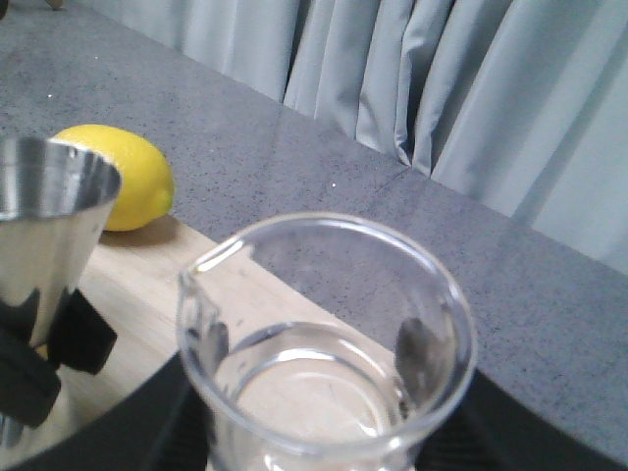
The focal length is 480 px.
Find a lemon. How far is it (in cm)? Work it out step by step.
Position in the image: (147, 191)
Opposite edges: (97, 124), (150, 221)
Apparent size = √((150 − 97)² + (221 − 124)²) = 111 px
Actual size ≈ 6.8 cm
Depth = focal length × actual size ÷ apparent size = 480 × 6.8 ÷ 111 = 29.4 cm
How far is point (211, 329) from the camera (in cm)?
9.6
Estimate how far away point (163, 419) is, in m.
0.074
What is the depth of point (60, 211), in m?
0.148
